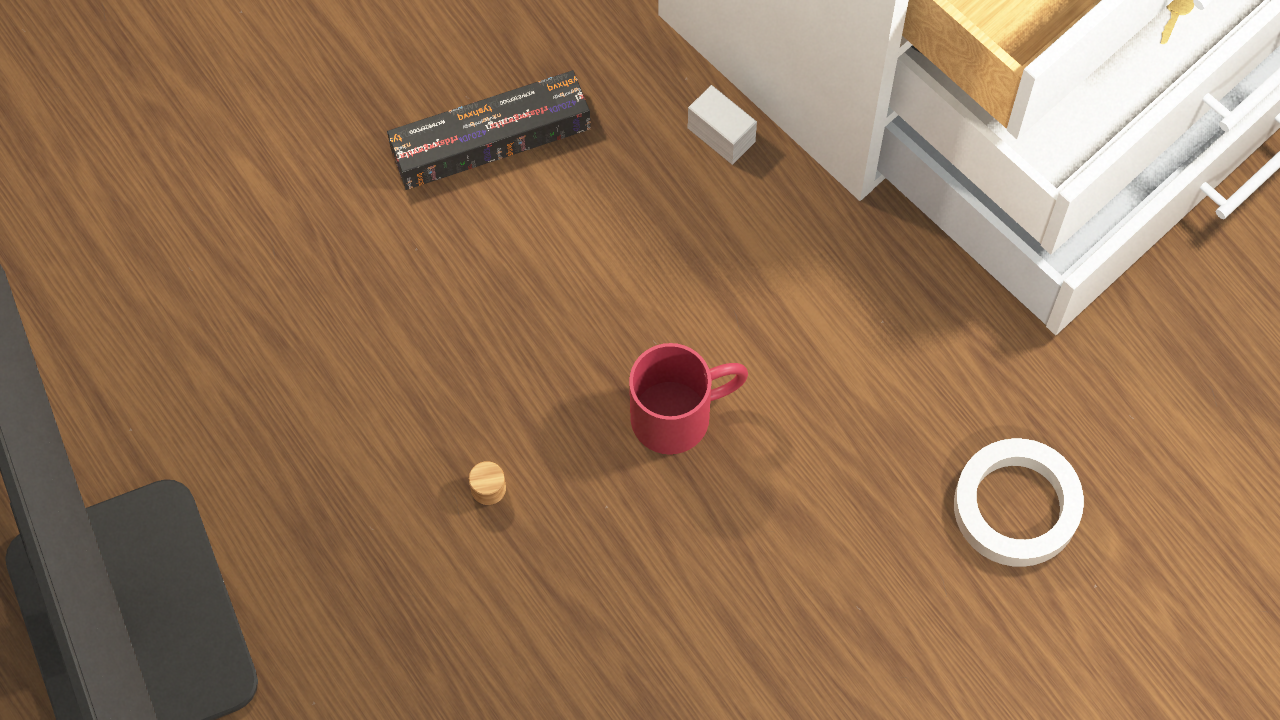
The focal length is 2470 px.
Question: Need depth of the box at (x=489, y=129) from the camera.
Answer: 7.4 ft

Question: From the mug at (x=675, y=396), how far is the box at (x=489, y=129)?
Answer: 1.0 ft

Question: Say how far the block at (x=722, y=124) is from the surface at (x=929, y=534).
Answer: 1.4 ft

Question: What depth would a depth sensor at the camera report for the block at (x=722, y=124)?
Answer: 7.4 ft

Question: Figure out whether the surface at (x=216, y=203) or the surface at (x=102, y=663) is nearer the camera.
Answer: The surface at (x=102, y=663)

